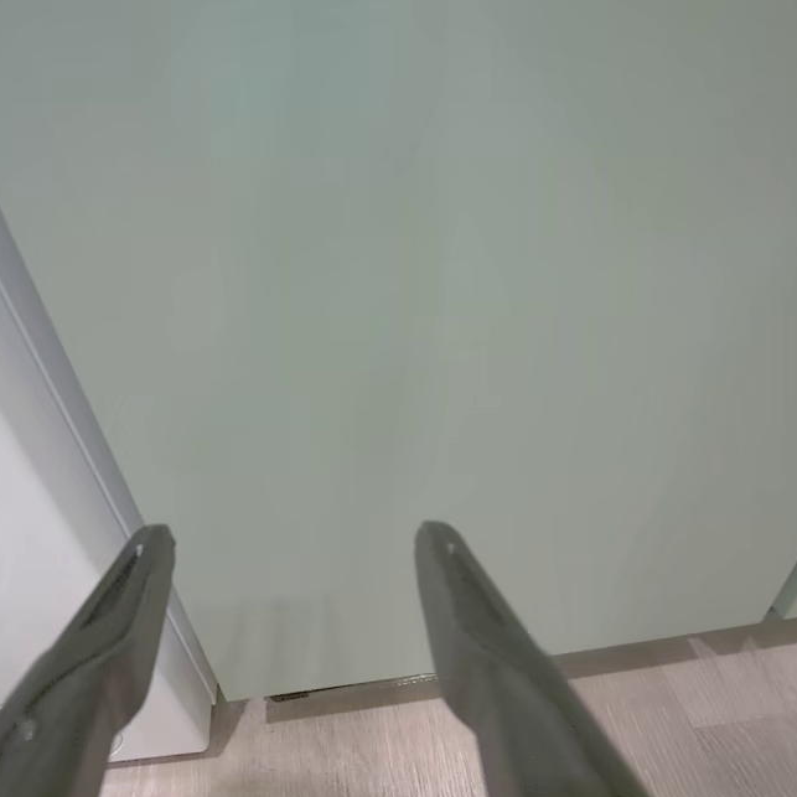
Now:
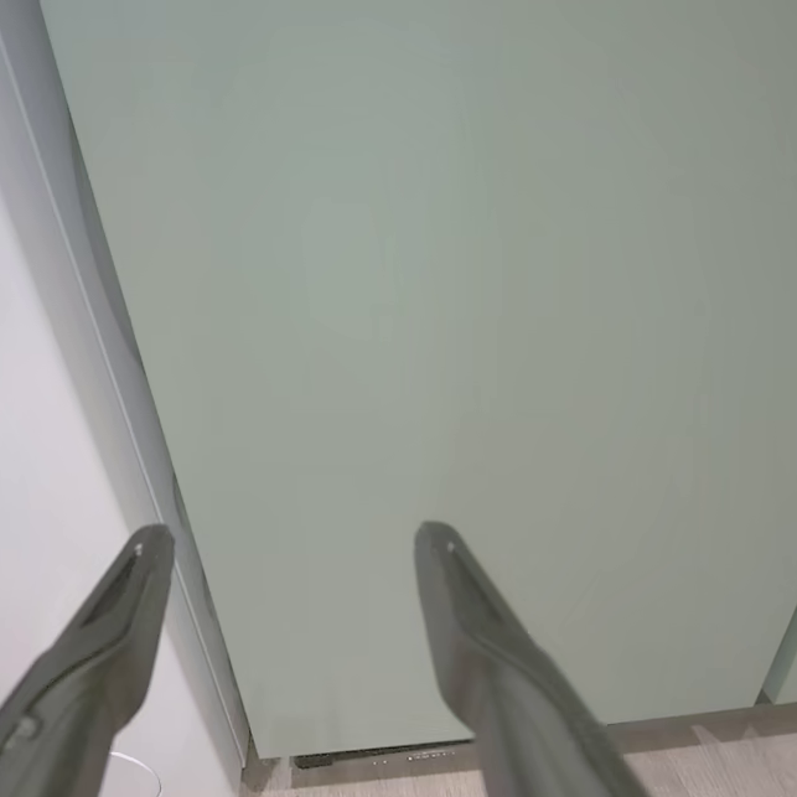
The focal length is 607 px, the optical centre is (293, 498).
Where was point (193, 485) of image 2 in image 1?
[112, 409]
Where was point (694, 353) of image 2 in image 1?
[751, 214]
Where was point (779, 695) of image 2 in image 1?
[789, 610]
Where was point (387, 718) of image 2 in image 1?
[365, 655]
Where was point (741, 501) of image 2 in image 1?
[782, 402]
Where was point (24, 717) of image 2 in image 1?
on the gripper
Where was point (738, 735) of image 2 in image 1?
[736, 647]
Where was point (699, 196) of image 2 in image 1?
out of view
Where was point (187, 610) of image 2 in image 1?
hidden
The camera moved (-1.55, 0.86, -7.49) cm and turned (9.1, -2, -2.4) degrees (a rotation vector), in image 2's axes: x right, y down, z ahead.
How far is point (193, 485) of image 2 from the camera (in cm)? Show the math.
Match in image 1: (112, 409)
Lens distortion: small
Corrected for the turn = (112, 409) rotated by (-9.1, 2, 2.4) degrees = (139, 500)
Shift in x = 139 - 193 = -54 px
Pixels from centre = 139 - 293 = -154 px
Depth = (focal length · move right - pixels from centre · move ahead) / shift = (607 · (-1.55) - (-154) · (-7.49)) / (-54) = (-940.85 - 1153.46) / (-54) = -2094.31 / (-54) = 38.8 cm
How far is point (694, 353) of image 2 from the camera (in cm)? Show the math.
Match in image 1: (751, 214)
Lens distortion: too large to triangulate
Estimated depth ≈ 33.9 cm
